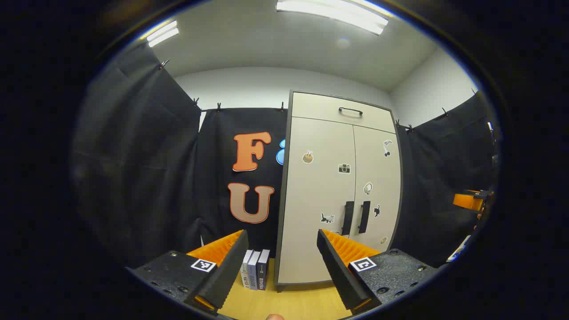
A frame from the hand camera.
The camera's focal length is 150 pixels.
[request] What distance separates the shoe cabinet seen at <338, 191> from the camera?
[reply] 0.469 m
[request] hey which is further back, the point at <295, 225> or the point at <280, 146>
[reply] the point at <280, 146>
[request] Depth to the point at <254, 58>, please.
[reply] 1.541 m
